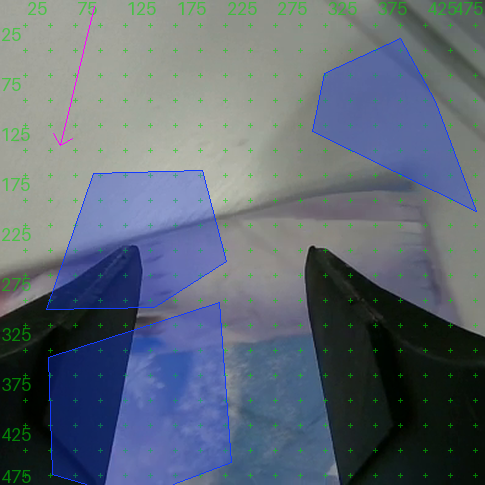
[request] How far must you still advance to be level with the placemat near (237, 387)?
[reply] 2.0 centimeters.
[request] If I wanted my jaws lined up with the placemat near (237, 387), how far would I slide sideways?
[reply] 1.0 centimeters right.
